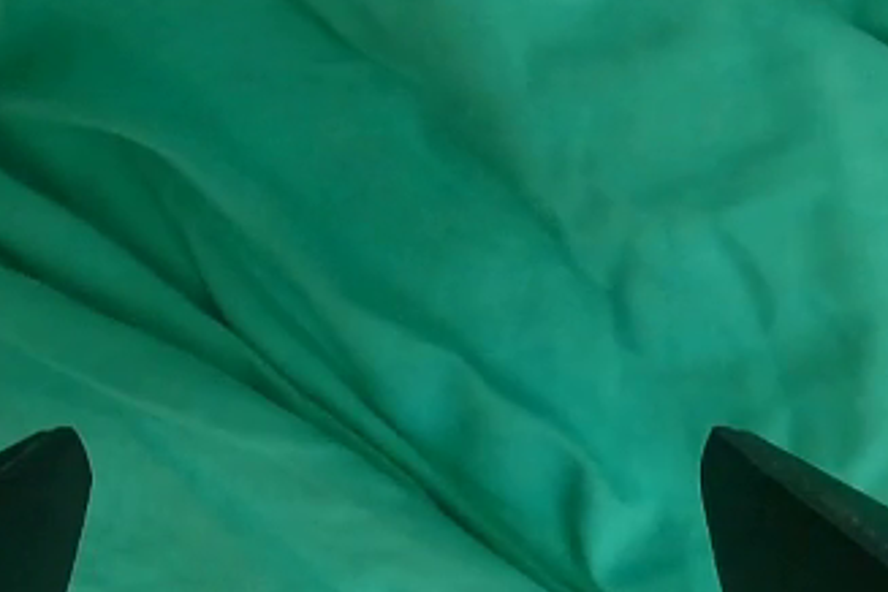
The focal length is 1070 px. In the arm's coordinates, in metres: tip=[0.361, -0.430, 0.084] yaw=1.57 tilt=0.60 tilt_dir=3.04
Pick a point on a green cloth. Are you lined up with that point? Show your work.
Green cloth: at (482, 202)
Going straight down, the gripper lands at: (375, 330)
Gap right in the image ~ 0.020 m
Gap up in the image ~ 0.024 m
Image right, in the arm's axes = (cos(yaw), sin(yaw)) = (cos(1.57), sin(1.57)) = (0.001, 1.000)
Image up, in the arm's axes = (-sin(yaw), cos(yaw)) = (-1.000, 0.001)
Move = gap right * image right + gap up * image up = 0.020 * (0.001, 1.000) + 0.024 * (-1.000, 0.001) = (-0.024, 0.020) m
Goal = tip + move = (0.361, -0.430) + (-0.024, 0.020) = (0.337, -0.410) m
Distance to move = sqrt((-0.024)**2 + 0.020**2) = 0.031 m
Lined up (within 0.02 m)? 0.031 >= 0.02, so no
